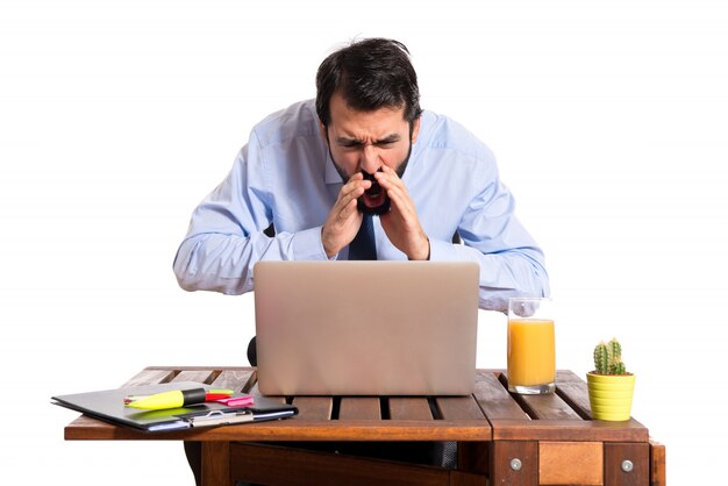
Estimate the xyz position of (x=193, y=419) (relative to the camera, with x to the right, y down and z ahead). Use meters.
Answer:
(-0.28, 0.29, 1.77)

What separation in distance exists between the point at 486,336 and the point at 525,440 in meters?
2.06

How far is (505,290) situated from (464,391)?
80 cm

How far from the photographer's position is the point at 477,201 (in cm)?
320

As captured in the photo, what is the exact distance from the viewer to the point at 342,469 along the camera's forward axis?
87.1 inches

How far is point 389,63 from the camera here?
290cm

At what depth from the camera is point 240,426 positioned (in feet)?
5.89

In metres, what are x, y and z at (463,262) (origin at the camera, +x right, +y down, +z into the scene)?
(0.18, 0.04, 2.01)

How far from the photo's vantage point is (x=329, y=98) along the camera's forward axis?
2.89 metres

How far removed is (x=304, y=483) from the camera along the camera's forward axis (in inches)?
89.4

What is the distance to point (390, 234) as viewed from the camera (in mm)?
2701

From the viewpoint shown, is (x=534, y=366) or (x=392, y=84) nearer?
(x=534, y=366)

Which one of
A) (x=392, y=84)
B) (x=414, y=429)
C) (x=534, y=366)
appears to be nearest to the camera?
(x=414, y=429)

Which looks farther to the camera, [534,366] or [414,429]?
[534,366]

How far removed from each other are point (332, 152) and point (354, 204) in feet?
1.15

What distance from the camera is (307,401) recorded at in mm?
2012

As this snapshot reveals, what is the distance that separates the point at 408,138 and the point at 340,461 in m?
1.02

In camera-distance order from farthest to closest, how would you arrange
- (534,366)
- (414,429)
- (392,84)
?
1. (392,84)
2. (534,366)
3. (414,429)

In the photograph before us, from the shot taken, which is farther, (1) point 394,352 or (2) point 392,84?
(2) point 392,84

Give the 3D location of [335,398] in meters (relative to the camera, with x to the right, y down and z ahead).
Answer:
(-0.05, 0.29, 2.07)

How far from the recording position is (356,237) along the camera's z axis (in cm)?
314

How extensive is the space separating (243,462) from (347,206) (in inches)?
27.5

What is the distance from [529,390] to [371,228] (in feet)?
3.57
